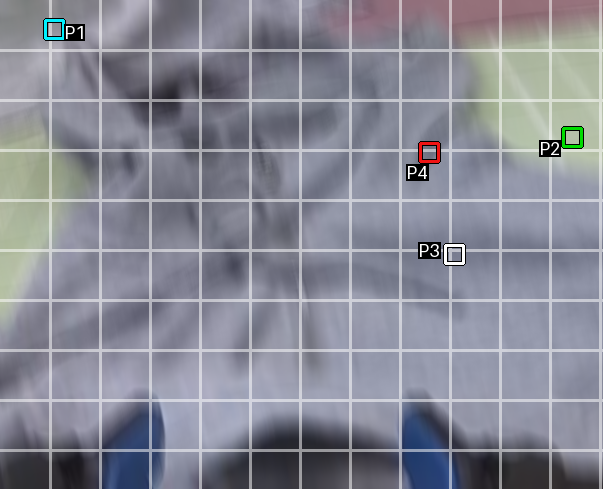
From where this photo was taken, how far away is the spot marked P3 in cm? 29.1 cm, roughly.
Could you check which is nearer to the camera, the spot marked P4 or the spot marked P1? The spot marked P4, it seems.
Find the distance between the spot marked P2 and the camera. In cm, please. Looks like 36.2 cm.
